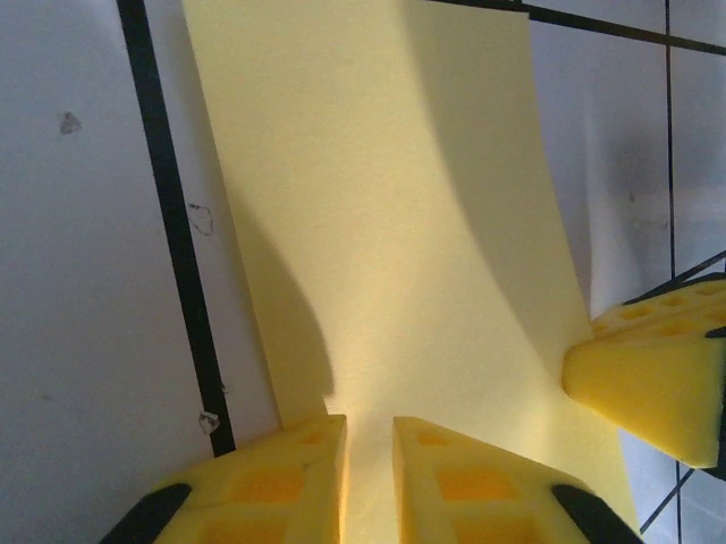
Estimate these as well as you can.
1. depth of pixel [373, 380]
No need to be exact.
It's about 10 centimetres away.
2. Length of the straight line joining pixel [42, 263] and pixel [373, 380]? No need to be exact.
~7 centimetres
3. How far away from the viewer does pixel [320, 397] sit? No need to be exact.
Roughly 9 centimetres from the viewpoint.
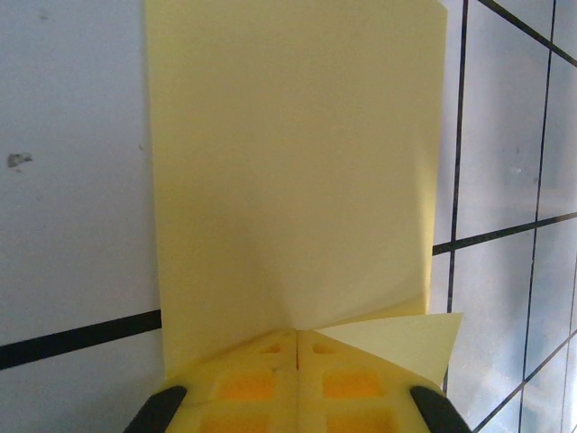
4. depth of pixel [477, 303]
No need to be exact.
It's about 17 centimetres away.
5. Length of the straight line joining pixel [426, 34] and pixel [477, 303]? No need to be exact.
~12 centimetres
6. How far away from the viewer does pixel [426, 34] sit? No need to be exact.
Roughly 12 centimetres from the viewpoint.
